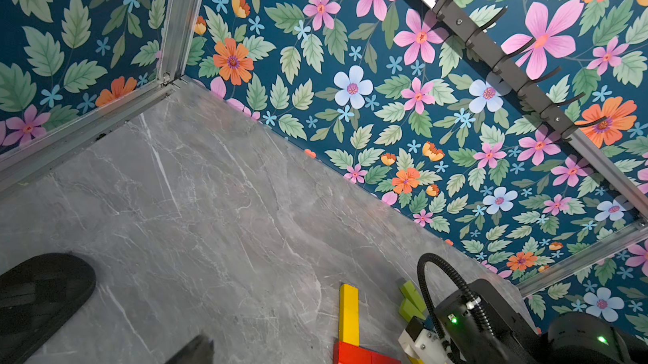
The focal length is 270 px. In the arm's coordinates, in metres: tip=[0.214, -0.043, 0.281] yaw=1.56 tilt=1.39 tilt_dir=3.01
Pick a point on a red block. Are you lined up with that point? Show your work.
Red block: at (365, 361)
Where the gripper would land, going straight down: below the picture
Offset right in the picture ≈ 0.202 m
Offset up in the picture ≈ 0.119 m
Picture right, in the arm's axes = (cos(yaw), sin(yaw)) = (cos(1.56), sin(1.56)) = (0.011, 1.000)
Picture up, in the arm's axes = (-sin(yaw), cos(yaw)) = (-1.000, 0.011)
Move = offset right * picture right + offset up * picture up = 0.202 * (0.011, 1.000) + 0.119 * (-1.000, 0.011) = (-0.117, 0.203) m
Target = tip + move = (0.214, -0.043) + (-0.117, 0.203) = (0.097, 0.160) m
Length of the move = sqrt((-0.117)^2 + 0.203^2) = 0.234 m
Lined up (within 0.02 m)? 0.234 >= 0.02, so no
